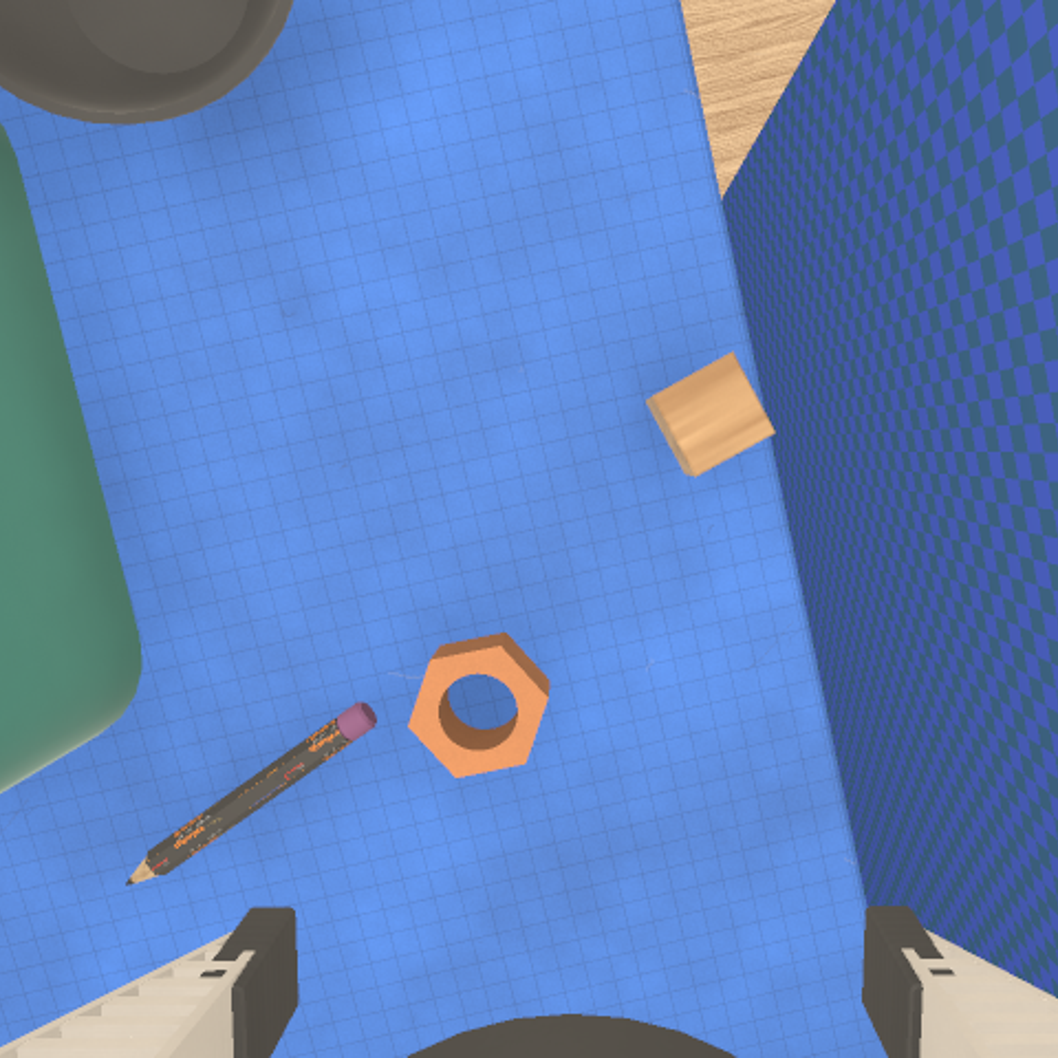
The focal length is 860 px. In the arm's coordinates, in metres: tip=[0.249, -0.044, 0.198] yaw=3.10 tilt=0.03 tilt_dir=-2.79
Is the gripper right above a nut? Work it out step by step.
Nut: pixel (461, 737)
Where the gripper would land: (580, 730)
Offset right in the image ≈ -0.038 m
Offset up in the image ≈ 0.002 m
Image right, in the arm's axes = (cos(yaw), sin(yaw)) = (cos(3.10), sin(3.10)) = (-0.999, 0.042)
Image up, in the arm's axes = (-sin(yaw), cos(yaw)) = (-0.042, -0.999)
Move = offset right × image right + offset up × image up = -0.038 × (-0.999, 0.042) + 0.002 × (-0.042, -0.999) = (0.038, -0.004) m
Target = tip + move = (0.249, -0.044) + (0.038, -0.004) = (0.287, -0.048) m
Length of the move = √(0.038² + (-0.004)²) = 0.038 m
Lined up (within 0.02 m)? 0.038 ≥ 0.02, so no
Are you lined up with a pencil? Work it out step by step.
Pencil: pixel (256, 792)
Where the gripper would land: (580, 730)
Offset right in the image ≈ -0.104 m
Offset up in the image ≈ -0.016 m
Image right, in the arm's axes = (cos(yaw), sin(yaw)) = (cos(3.10), sin(3.10)) = (-0.999, 0.042)
Image up, in the arm's axes = (-sin(yaw), cos(yaw)) = (-0.042, -0.999)
Move = offset right × image right + offset up × image up = -0.104 × (-0.999, 0.042) + (-0.016) × (-0.042, -0.999) = (0.105, 0.012) m
Target = tip + move = (0.249, -0.044) + (0.105, 0.012) = (0.354, -0.032) m
Length of the move = √(0.105² + 0.012²) = 0.106 m
Lined up (within 0.02 m)? 0.106 ≥ 0.02, so no
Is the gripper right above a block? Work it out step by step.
Block: pixel (710, 415)
Where the gripper would land: (580, 730)
Offset right in the image ≈ 0.039 m
Offset up in the image ≈ 0.105 m
Image right, in the arm's axes = (cos(yaw), sin(yaw)) = (cos(3.10), sin(3.10)) = (-0.999, 0.042)
Image up, in the arm's axes = (-sin(yaw), cos(yaw)) = (-0.042, -0.999)
Move = offset right × image right + offset up × image up = 0.039 × (-0.999, 0.042) + 0.105 × (-0.042, -0.999) = (-0.043, -0.103) m
Target = tip + move = (0.249, -0.044) + (-0.043, -0.103) = (0.206, -0.147) m
Length of the move = √((-0.043)² + (-0.103)²) = 0.112 m
Lined up (within 0.02 m)? 0.112 ≥ 0.02, so no
